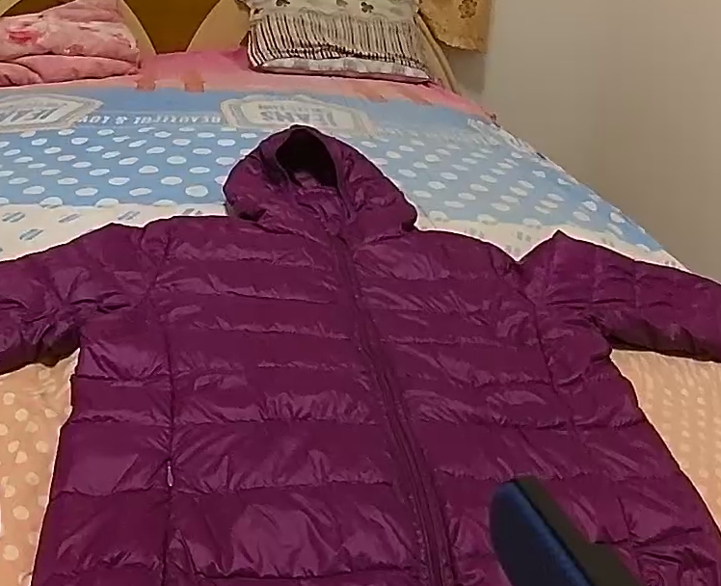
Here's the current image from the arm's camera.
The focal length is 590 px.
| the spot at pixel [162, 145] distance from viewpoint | 911 mm |
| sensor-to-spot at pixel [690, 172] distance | 1643 mm |
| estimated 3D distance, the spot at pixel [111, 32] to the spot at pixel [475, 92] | 1302 mm |
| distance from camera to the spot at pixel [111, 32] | 1388 mm |
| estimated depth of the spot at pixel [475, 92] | 2099 mm |
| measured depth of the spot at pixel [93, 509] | 284 mm |
